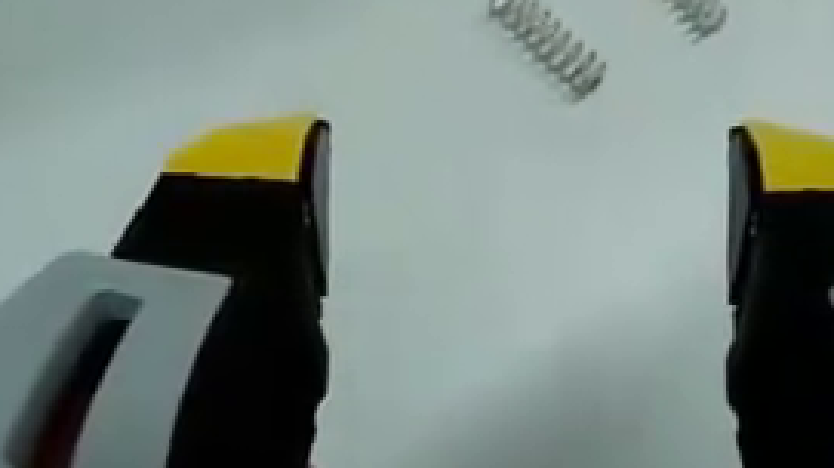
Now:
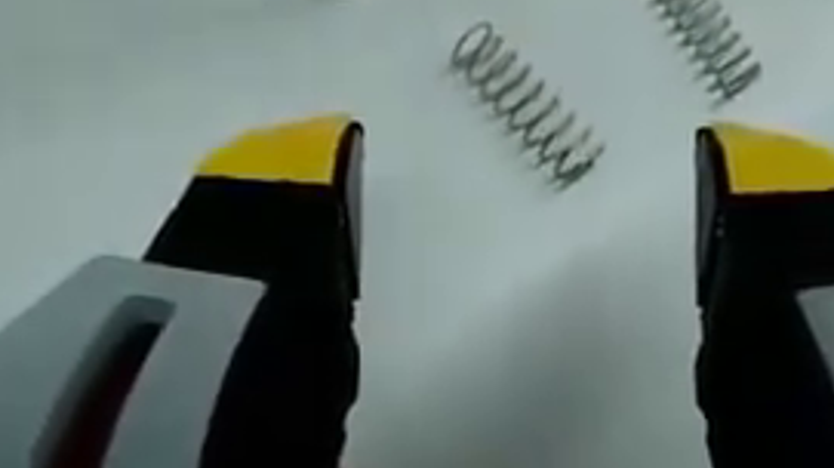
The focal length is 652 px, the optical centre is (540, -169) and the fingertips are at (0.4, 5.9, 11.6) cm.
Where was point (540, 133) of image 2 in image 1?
[558, 59]
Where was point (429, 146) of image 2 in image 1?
[467, 78]
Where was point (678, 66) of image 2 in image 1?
[663, 13]
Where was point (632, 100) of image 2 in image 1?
[628, 35]
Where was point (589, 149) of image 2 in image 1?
[596, 67]
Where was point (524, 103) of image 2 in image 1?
[546, 38]
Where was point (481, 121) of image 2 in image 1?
[513, 53]
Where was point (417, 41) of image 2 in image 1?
[458, 1]
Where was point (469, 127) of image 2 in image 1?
[502, 59]
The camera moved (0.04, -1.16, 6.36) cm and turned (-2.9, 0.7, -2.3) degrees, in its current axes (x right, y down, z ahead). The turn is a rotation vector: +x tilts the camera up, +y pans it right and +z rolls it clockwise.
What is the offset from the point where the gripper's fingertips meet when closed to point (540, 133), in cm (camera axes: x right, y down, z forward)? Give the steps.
In image 1: (558, 59)
Lens distortion: too large to triangulate
Depth by eye ~ 16.9 cm
Right of the camera ~ 0.0 cm
Down from the camera ~ 8.4 cm
From the fingertips = (right, down, depth) - fingertips = (0.0, 8.4, 16.9) - (0.4, 5.9, 11.6) = (-0.4, 2.5, 5.3) cm
Between the fingers? no
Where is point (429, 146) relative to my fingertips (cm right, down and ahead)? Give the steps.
In image 1: (467, 78)
Lens distortion: too large to triangulate
Depth by eye ~ 16.0 cm
Right of the camera ~ -3.0 cm
Down from the camera ~ 8.5 cm
From the fingertips = (right, down, depth) - fingertips = (-3.0, 8.5, 16.0) - (0.4, 5.9, 11.6) = (-3.4, 2.6, 4.4) cm
Between the fingers? no
